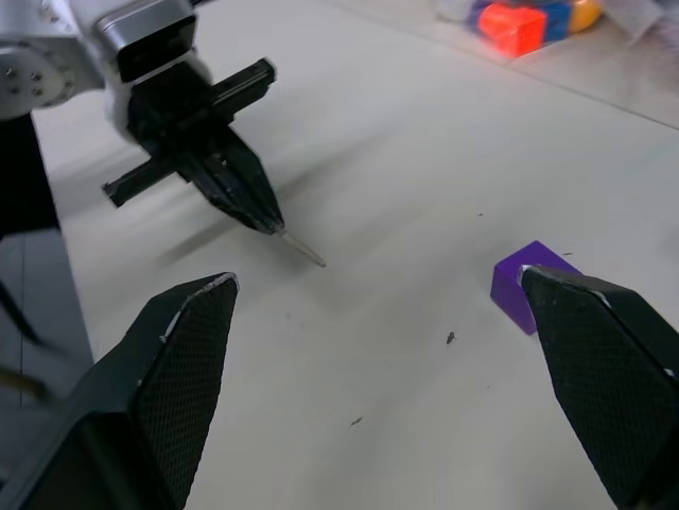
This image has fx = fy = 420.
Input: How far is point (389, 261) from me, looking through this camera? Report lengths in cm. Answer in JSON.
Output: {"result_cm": 24.7}
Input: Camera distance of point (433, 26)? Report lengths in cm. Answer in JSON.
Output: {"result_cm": 45.8}
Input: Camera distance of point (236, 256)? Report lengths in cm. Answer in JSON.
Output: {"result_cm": 27.3}
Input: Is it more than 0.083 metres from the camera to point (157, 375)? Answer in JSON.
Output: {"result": false}
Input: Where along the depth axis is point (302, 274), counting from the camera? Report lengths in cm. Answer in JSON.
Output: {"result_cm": 25.1}
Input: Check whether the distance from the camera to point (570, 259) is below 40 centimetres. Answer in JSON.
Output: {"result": true}
